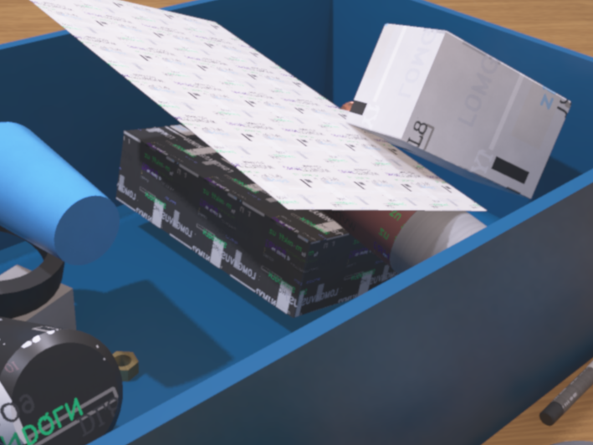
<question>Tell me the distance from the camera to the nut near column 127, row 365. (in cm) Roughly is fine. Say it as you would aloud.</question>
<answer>Sixty-four centimetres</answer>
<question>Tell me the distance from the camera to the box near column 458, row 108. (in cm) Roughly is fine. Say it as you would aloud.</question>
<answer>Sixty-three centimetres</answer>
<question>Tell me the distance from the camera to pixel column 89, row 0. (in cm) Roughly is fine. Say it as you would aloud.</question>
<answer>Sixty-six centimetres</answer>
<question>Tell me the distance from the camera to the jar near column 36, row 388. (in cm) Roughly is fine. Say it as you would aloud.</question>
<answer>Forty-five centimetres</answer>
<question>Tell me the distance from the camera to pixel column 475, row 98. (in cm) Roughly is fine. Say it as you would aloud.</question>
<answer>Sixty-three centimetres</answer>
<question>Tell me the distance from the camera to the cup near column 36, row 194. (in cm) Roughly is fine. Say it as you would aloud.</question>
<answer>Fifty-six centimetres</answer>
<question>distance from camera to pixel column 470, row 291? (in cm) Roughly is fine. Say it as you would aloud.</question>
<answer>Fifty centimetres</answer>
